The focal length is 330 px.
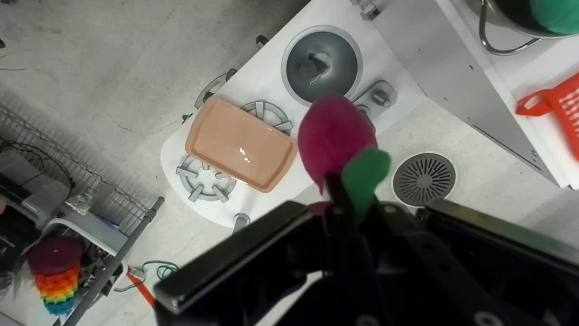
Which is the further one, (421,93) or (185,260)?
(185,260)

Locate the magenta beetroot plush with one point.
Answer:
[333,135]

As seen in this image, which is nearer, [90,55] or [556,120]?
[556,120]

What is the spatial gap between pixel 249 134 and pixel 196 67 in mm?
545

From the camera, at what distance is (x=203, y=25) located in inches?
41.94

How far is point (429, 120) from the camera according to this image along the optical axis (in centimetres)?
112.0

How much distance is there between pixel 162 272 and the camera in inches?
58.26

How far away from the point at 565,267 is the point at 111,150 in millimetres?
1381

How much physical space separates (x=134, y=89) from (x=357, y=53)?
852 millimetres

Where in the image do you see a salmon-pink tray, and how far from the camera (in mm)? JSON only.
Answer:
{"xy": [242, 145], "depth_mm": 712}

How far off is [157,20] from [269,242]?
1.157 m

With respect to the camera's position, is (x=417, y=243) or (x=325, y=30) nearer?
(x=417, y=243)

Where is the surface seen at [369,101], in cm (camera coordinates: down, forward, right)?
(-12.2, 66.0, 16.0)

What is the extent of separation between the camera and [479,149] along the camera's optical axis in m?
1.153

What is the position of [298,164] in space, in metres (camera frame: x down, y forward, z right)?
(0.003, 0.740, 0.021)

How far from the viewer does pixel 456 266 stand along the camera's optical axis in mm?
86

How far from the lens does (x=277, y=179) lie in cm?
73.8

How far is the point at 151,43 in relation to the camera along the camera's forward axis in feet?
3.603

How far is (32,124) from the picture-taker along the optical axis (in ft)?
4.024
